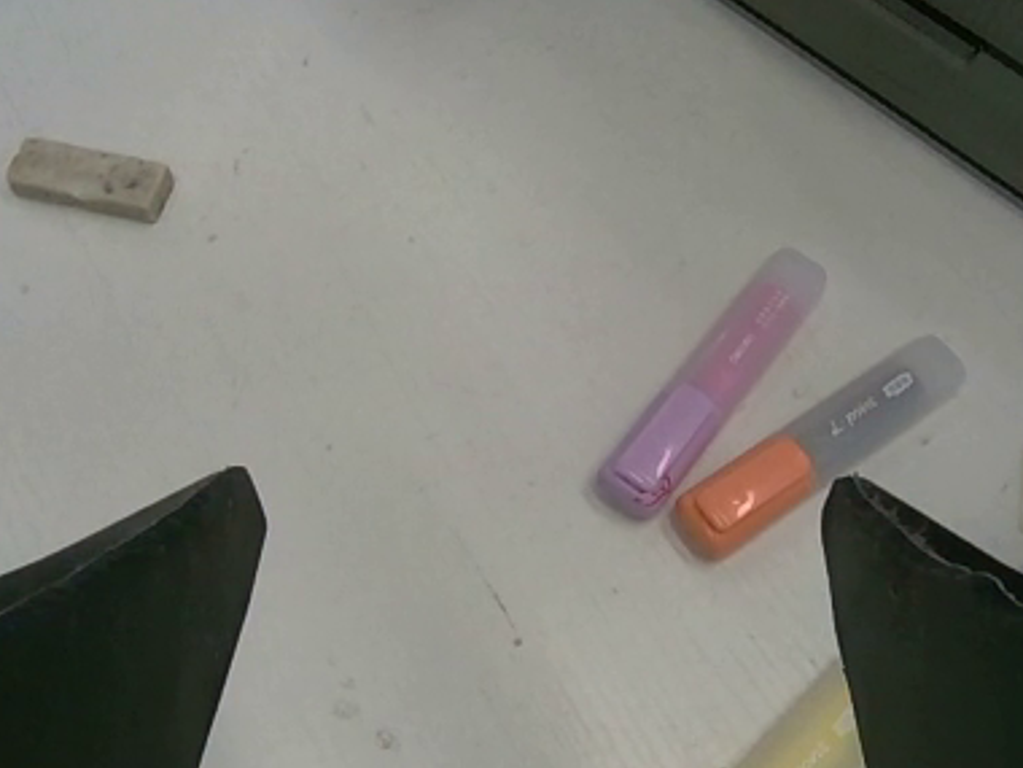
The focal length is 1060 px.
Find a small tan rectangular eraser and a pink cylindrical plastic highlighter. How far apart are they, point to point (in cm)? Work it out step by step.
Small tan rectangular eraser: at (127, 187), depth ≈ 37.9 cm
Pink cylindrical plastic highlighter: at (682, 421), depth ≈ 34.8 cm
Offset in the image plane ≈ 21.4 cm
Depth offset = 37.9 - 34.8 = 3.1 cm
Total distance = √(offset in the image plane² + depth offset²) = √(21.4² + 3.1²) = 21.6 cm
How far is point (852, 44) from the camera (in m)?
0.422
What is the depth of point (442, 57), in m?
0.433
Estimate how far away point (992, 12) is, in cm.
36.9
